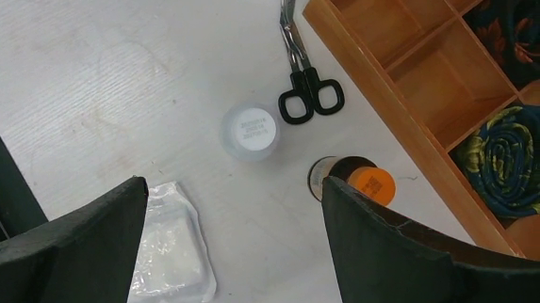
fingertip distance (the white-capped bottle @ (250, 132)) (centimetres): 9.5
